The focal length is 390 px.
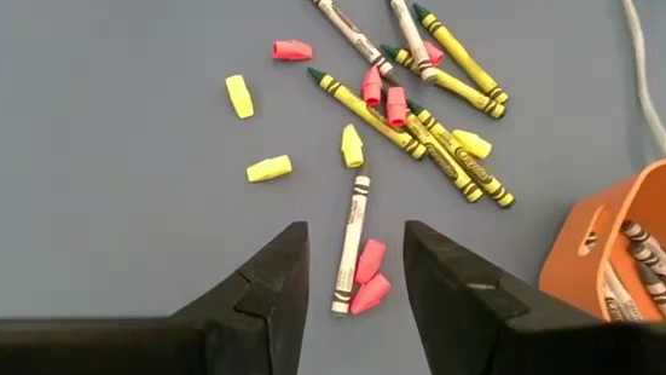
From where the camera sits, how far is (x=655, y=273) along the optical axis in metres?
0.24

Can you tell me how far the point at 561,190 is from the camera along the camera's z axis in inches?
10.06

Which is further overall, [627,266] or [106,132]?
[627,266]

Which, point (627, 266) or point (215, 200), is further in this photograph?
point (627, 266)

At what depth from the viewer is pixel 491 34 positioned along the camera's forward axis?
10.92 inches

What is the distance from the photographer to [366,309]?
21.7 cm

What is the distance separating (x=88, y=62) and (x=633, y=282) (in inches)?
14.06

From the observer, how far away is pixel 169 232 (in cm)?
21.4

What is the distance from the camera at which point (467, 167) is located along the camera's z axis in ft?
0.80

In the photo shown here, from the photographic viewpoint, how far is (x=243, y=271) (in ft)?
0.25

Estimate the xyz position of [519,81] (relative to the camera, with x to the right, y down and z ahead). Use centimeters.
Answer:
(12.7, -7.2, 27.1)

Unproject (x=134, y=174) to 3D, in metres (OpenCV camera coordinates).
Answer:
(-0.112, -0.007, 0.219)

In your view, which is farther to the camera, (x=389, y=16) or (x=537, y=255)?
(x=389, y=16)

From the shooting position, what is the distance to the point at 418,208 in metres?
0.24

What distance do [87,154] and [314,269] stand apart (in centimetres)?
14.4

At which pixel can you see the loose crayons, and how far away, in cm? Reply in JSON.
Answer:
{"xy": [438, 131], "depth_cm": 24.6}

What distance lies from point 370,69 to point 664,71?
0.22m

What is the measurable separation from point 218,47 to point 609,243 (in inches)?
9.47
